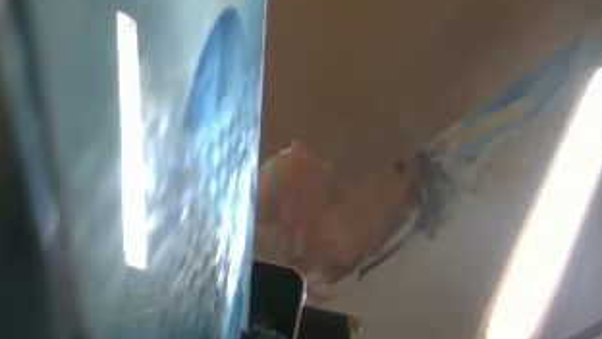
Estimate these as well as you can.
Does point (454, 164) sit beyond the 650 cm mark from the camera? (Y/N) N
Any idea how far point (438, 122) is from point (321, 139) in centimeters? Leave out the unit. 18.5
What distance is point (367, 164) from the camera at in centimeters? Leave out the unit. 108.2
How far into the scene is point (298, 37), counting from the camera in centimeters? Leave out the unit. 91.0
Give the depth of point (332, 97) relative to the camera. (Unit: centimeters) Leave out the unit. 98.3
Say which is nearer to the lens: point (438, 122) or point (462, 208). point (438, 122)
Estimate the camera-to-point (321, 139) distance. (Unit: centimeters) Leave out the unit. 103.3
